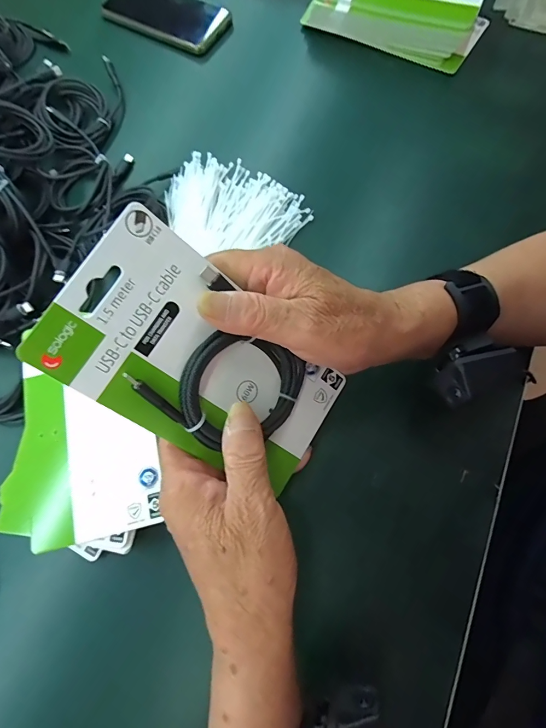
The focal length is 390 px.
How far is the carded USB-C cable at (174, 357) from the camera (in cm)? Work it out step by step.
Endpoints: (71, 275), (300, 460)
Real size ≈ 17.6 cm
Apparent size = √((300 - 71)² + (460 - 275)²) = 294 px
Distance from the camera = focal length × real size / apparent size = 390 × 17.6 / 294 = 23.3 cm
